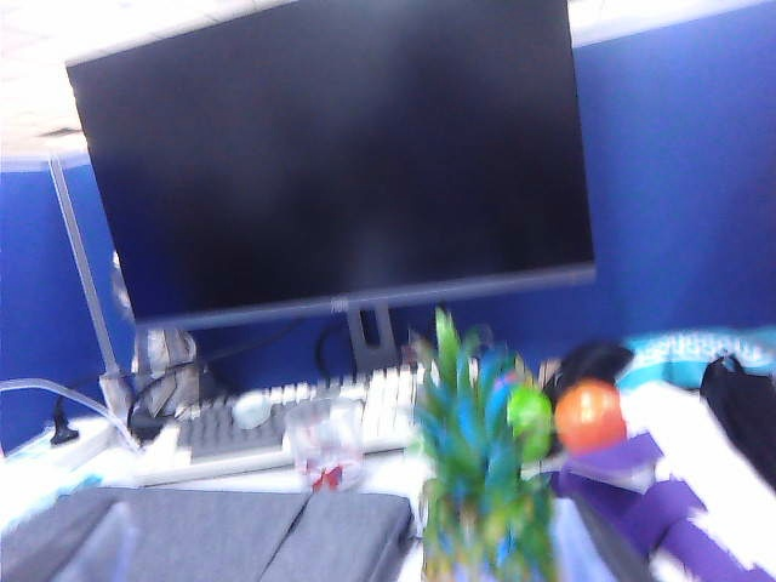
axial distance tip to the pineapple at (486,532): 130 millimeters
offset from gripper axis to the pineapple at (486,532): 57 millimeters to the right and 193 millimeters down
